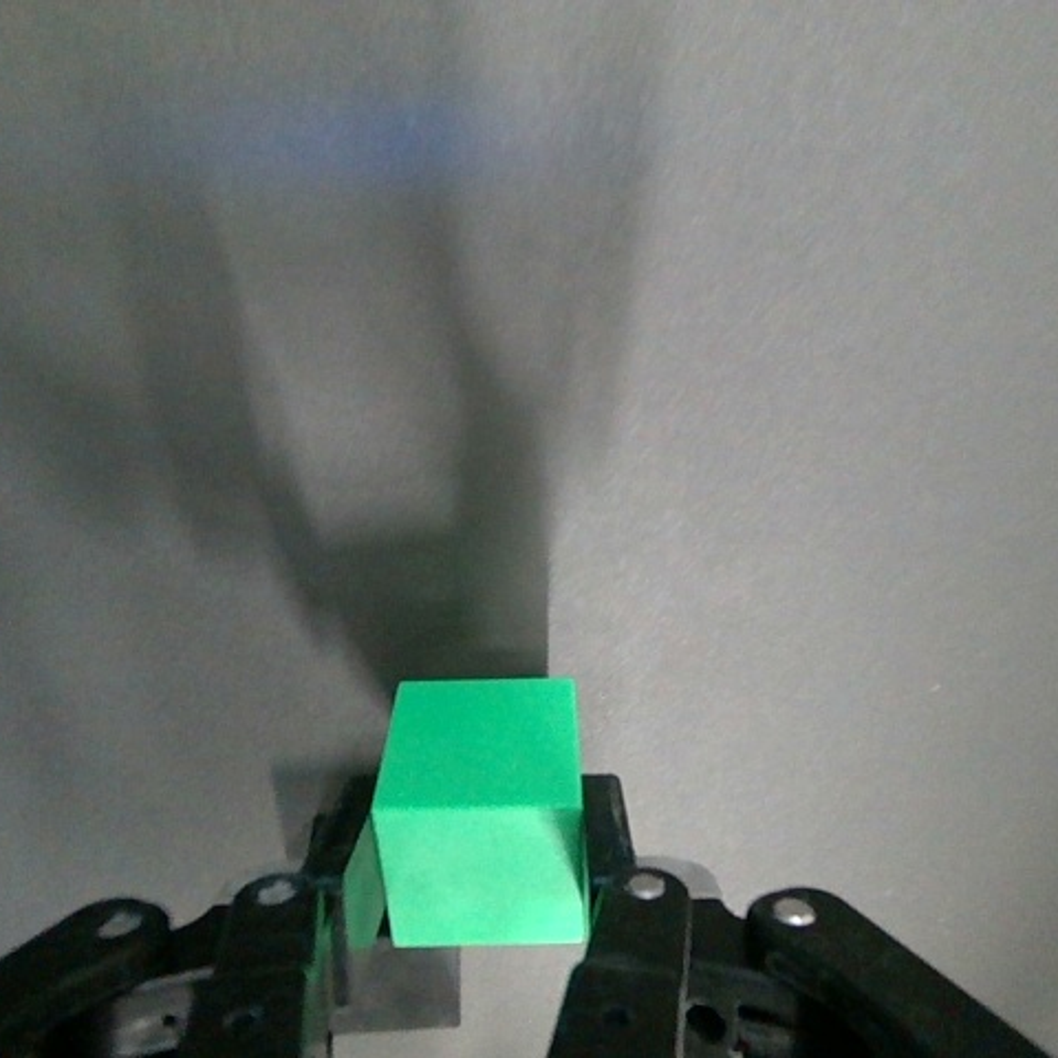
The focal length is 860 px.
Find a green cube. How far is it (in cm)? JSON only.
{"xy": [479, 805], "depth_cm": 14.1}
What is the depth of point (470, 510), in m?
0.166
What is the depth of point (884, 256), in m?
0.148
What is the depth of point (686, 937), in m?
0.106
